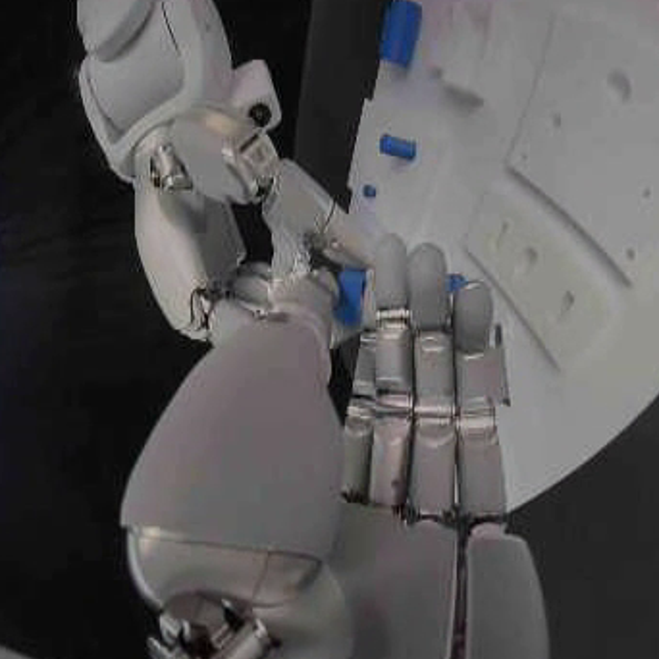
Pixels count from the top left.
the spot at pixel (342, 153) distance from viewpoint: 40.2 centimetres
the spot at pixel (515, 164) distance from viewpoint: 14.9 centimetres
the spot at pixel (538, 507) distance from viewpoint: 15.9 centimetres
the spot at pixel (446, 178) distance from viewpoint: 21.9 centimetres
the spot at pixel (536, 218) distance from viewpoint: 14.8 centimetres
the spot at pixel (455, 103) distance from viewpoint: 19.1 centimetres
